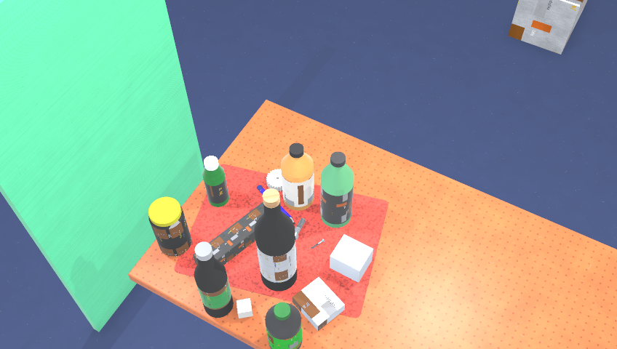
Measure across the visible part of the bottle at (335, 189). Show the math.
Actual span ≈ 6.5 cm
Edge pixels: (321, 189), (353, 189)
Span in pixels = 353 − 321 = 32 px
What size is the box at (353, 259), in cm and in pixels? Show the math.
Actual span ≈ 7.7 cm
Edge pixels: (334, 249), (367, 266)
Span in pixels = √((367 − 334)² + (266 − 249)²) = 37 px
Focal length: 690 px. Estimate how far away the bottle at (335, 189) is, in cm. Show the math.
Depth = focal length × actual span / span in pixels = 690 × 6.5 / 32 = 140.2 cm
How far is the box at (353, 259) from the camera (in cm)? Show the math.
Depth = focal length × actual span / span in pixels = 690 × 7.7 / 37 = 143.6 cm
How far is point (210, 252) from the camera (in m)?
1.22
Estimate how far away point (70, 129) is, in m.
1.53
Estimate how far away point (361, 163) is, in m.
1.61
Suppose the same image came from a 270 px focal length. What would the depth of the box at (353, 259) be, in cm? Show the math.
Depth = focal length × actual span / span in pixels = 270 × 7.7 / 37 = 56.2 cm
